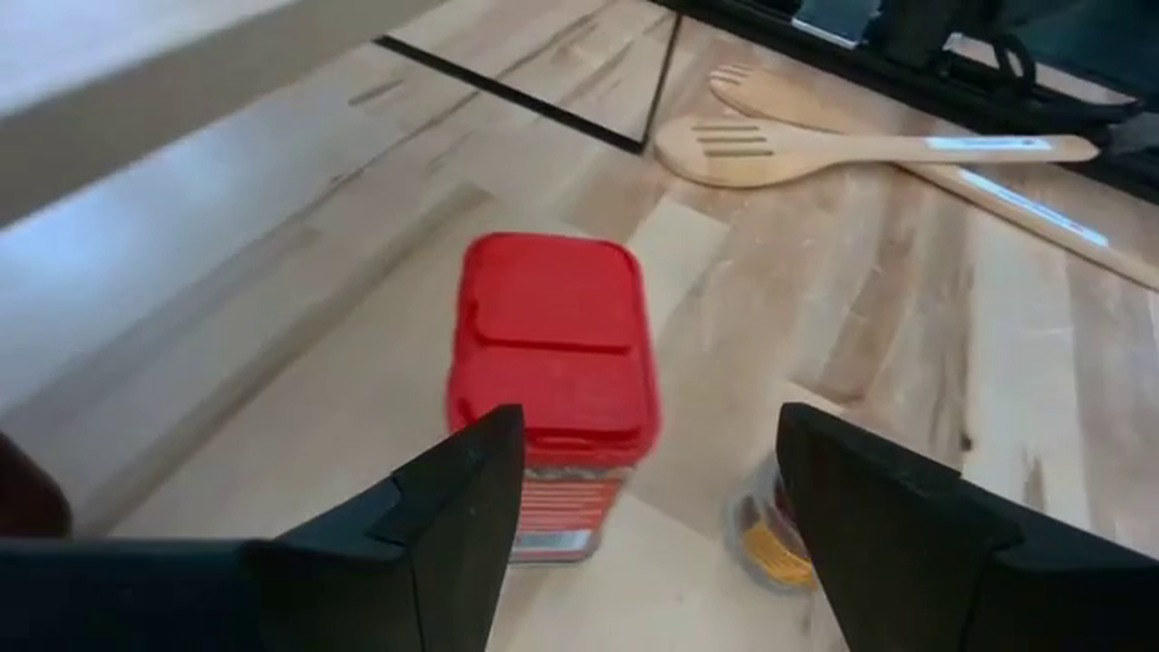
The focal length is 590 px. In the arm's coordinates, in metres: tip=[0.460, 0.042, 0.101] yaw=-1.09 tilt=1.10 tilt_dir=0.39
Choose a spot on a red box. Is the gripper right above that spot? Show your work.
Red box: at (549, 392)
Going straight down, the gripper lands at: (561, 606)
Gap right in the image ≈ -0.015 m
Gap up in the image ≈ 0.020 m
Image right, in the arm's axes = (cos(yaw), sin(yaw)) = (cos(-1.09), sin(-1.09)) = (0.462, -0.887)
Image up, in the arm's axes = (-sin(yaw), cos(yaw)) = (0.887, 0.462)
Move = gap right × image right + gap up × image up = -0.015 × (0.462, -0.887) + 0.020 × (0.887, 0.462) = (0.011, 0.023) m
Target = tip + move = (0.460, 0.042) + (0.011, 0.023) = (0.471, 0.065) m
Length of the move = √(0.011² + 0.023²) = 0.025 m
Lined up (within 0.02 m)? 0.025 ≥ 0.02, so no
